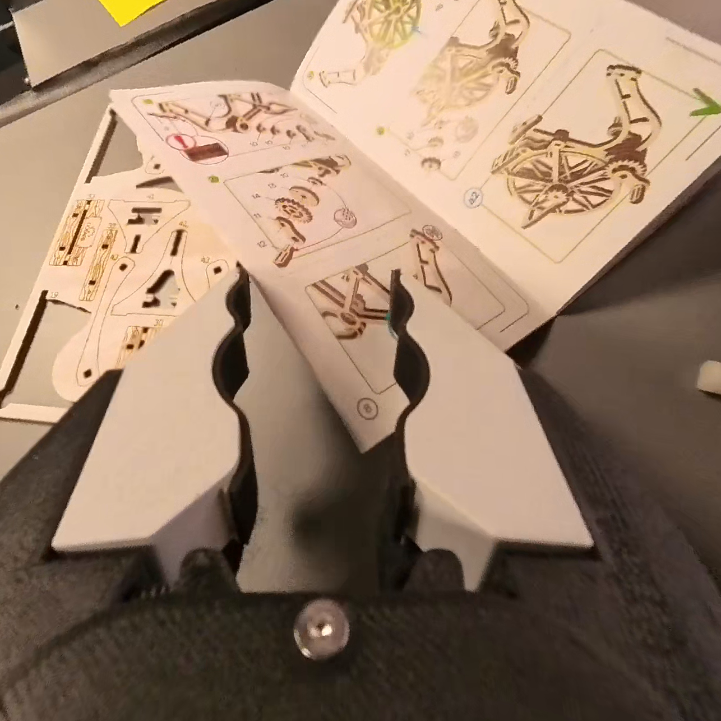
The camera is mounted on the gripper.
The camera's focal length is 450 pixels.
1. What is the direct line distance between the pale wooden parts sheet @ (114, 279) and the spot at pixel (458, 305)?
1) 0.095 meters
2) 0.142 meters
2)
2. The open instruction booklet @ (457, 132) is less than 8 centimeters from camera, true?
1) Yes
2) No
2)
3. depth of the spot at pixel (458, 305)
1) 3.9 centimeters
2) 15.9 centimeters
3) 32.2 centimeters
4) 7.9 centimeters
2)
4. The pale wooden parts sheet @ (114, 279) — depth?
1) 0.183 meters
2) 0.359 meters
1)
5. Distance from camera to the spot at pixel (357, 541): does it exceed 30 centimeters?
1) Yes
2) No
2)
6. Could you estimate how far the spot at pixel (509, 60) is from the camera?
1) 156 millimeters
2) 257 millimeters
1)
